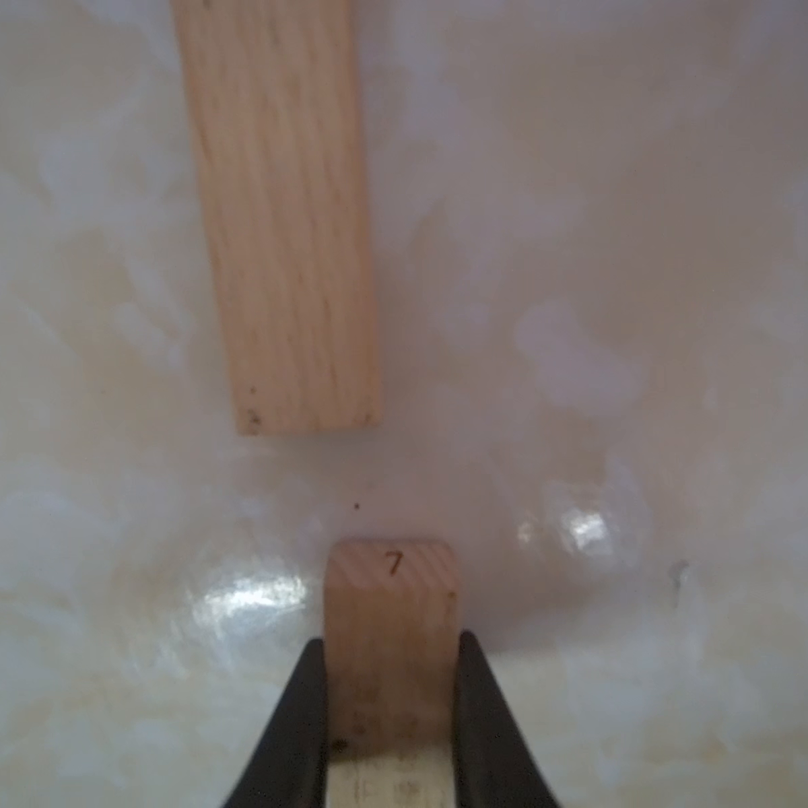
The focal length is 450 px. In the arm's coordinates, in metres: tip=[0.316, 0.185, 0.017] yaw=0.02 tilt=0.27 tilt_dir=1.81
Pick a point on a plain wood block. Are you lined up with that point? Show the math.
Plain wood block: pixel (390, 580)
Where the gripper would land: (381, 663)
Error right in the picture ≈ 0.002 m
Error up in the picture ≈ 0.023 m
Picture right, in the arm's axes = (cos(yaw), sin(yaw)) = (cos(0.02), sin(0.02)) = (1.000, 0.020)
Picture up, in the arm's axes = (-sin(yaw), cos(yaw)) = (-0.020, 1.000)
Move = error right × picture right + error up × picture up = 0.002 × (1.000, 0.020) + 0.023 × (-0.020, 1.000) = (0.002, 0.023) m
Target = tip + move = (0.316, 0.185) + (0.002, 0.023) = (0.318, 0.208) m
Distance to move = √(0.002² + 0.023²) = 0.023 m
Lined up (within 0.02 m)? 0.023 ≥ 0.02, so no
